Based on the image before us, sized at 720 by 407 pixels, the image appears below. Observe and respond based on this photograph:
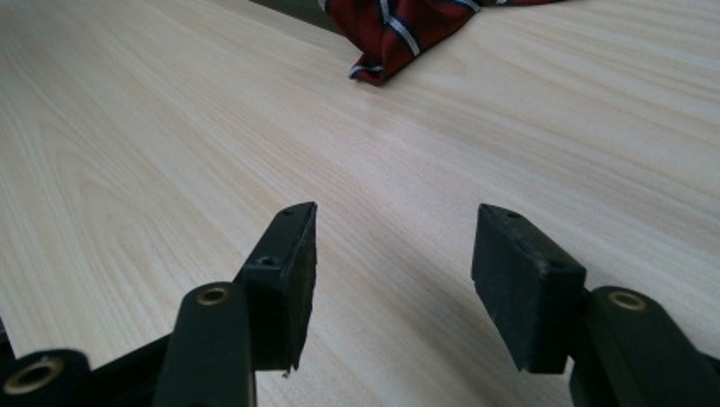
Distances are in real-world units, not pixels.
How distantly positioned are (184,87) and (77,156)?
0.264 ft

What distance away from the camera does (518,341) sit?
0.076m

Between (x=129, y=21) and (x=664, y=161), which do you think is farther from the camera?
(x=129, y=21)

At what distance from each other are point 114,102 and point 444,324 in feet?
0.822

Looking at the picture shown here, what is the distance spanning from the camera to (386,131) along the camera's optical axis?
0.173m

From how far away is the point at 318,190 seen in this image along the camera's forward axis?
0.169 m

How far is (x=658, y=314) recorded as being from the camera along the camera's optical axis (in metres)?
0.062

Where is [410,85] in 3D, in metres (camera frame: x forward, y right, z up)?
(0.181, 0.025, 0.058)

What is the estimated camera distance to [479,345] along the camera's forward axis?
0.124 meters

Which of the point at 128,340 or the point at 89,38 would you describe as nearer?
the point at 128,340

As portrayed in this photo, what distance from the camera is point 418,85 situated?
179 mm

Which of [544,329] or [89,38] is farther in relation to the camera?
[89,38]

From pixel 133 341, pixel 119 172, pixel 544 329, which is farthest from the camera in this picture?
pixel 119 172

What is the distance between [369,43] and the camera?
17.2 centimetres

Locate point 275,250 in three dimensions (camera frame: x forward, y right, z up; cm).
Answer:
(7.7, -1.7, -1.0)

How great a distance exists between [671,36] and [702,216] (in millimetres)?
82

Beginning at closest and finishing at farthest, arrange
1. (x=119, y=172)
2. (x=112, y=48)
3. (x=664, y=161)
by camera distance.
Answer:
(x=664, y=161)
(x=119, y=172)
(x=112, y=48)

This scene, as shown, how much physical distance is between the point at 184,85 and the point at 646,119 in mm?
242

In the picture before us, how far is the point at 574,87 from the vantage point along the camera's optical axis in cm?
15.6

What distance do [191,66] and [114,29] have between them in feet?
0.359

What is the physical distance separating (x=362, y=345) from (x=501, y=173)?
0.281 ft

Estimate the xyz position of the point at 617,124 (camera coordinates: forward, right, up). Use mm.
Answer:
(143, 101, 31)

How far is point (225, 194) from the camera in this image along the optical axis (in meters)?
0.183
